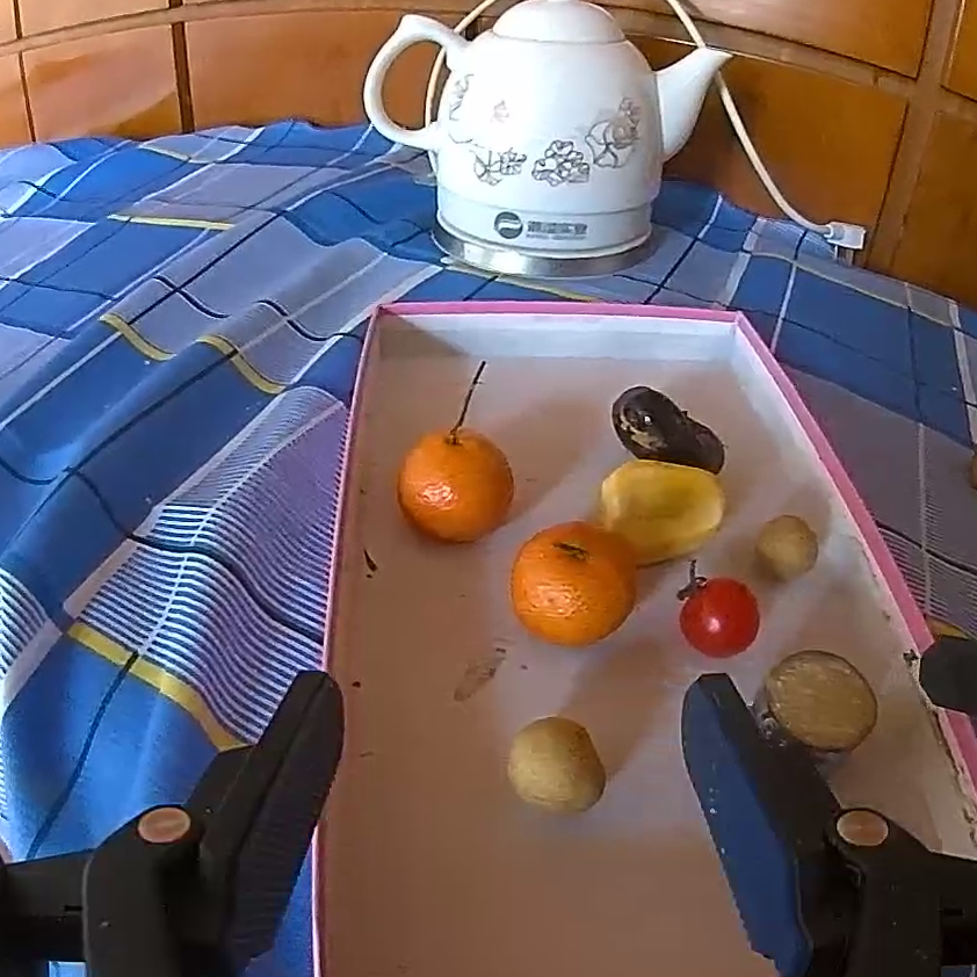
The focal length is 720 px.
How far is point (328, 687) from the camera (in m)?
0.108
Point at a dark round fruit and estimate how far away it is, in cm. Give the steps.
Position in the image: (653, 428)
Edge pixels: (617, 400), (711, 473)
Span in the image = sqrt((711 - 617)^2 + (473 - 400)^2) = 119 px
Real span ≈ 4.7 cm
Distance = focal length * real span / span in the image = 720 * 4.7 / 119 = 28.4 cm
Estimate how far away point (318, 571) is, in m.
0.248
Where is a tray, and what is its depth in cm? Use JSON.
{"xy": [467, 910], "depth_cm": 16.6}
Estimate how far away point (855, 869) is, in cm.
6.6
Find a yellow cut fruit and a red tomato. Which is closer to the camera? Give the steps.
Yellow cut fruit: at (666, 507), depth ≈ 24.2 cm
Red tomato: at (718, 617), depth ≈ 21.7 cm
Compare the depths: 21.7 < 24.2
Answer: red tomato
